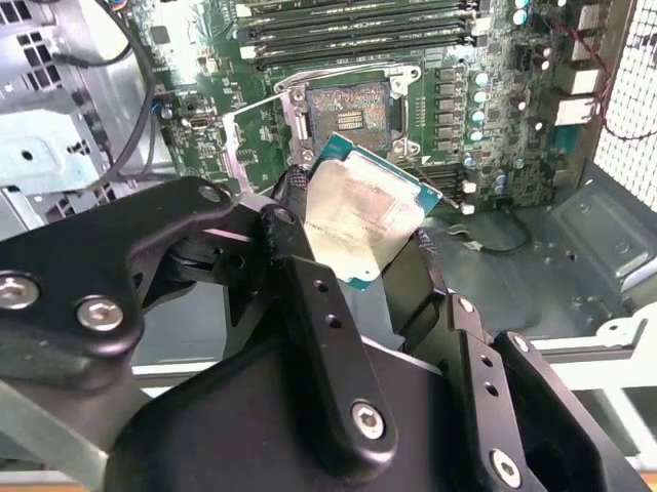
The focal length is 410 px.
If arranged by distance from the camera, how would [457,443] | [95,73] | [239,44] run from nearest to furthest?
[457,443], [239,44], [95,73]

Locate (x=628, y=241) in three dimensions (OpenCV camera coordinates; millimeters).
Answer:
(171, -2, 228)

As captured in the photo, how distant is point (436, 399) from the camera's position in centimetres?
8.3

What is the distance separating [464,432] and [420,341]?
4.5cm

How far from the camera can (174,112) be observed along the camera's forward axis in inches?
11.81

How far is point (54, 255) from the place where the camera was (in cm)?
6.5

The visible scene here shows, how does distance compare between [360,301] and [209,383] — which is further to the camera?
[360,301]

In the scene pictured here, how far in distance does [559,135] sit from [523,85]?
4.9 cm

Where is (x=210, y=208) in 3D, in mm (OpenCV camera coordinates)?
(-28, -9, 98)

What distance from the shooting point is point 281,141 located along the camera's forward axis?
1.024 feet

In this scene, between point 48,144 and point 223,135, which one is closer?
point 48,144

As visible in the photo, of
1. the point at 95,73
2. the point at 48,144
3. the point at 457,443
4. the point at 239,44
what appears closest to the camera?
the point at 457,443

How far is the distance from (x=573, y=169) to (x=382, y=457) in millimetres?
306

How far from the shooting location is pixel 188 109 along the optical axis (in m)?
0.30

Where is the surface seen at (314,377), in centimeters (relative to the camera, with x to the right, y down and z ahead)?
(-0.2, 2.2, 6.6)

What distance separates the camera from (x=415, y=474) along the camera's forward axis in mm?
65

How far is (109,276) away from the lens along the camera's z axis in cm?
6.6

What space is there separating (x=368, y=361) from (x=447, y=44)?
0.26m

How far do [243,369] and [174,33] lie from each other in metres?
0.27

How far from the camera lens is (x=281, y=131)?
30.7 centimetres

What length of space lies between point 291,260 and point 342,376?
3.2 cm

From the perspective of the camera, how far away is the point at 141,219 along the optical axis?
3.25 inches
